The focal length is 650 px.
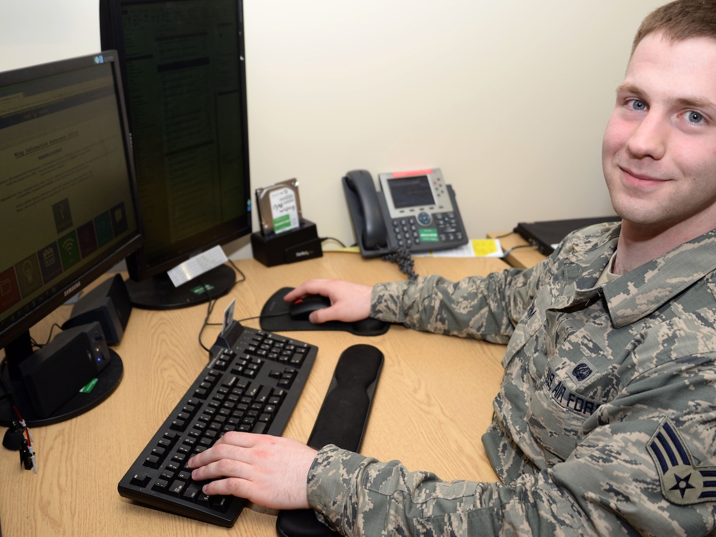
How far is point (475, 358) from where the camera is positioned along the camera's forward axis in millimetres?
1248

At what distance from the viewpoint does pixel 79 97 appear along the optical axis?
1044 mm

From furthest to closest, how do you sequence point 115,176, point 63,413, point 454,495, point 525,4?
point 525,4
point 115,176
point 63,413
point 454,495

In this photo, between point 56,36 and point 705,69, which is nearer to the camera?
point 705,69

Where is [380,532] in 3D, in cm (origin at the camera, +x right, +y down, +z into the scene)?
(3, 32, 76)

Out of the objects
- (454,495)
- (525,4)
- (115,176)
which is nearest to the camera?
(454,495)

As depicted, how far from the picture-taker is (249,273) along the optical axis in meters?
1.56

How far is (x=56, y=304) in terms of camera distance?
103cm

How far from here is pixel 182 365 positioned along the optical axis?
3.84ft

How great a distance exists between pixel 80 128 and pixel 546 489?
886 mm

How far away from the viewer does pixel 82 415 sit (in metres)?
1.02

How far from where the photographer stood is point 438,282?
51.8 inches

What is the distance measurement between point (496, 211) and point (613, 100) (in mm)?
418

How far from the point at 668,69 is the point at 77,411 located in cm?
100

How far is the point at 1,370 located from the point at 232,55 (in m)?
0.78

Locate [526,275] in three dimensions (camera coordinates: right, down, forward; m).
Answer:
(0.32, 0.02, 1.26)

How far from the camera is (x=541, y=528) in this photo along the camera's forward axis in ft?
2.39

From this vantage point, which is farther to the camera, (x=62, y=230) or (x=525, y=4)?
(x=525, y=4)

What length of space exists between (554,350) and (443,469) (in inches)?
9.9

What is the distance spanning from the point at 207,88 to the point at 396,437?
31.7 inches

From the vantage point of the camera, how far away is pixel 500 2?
166cm

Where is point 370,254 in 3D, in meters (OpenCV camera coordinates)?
(0.03, -0.03, 1.65)

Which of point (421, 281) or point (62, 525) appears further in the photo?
point (421, 281)
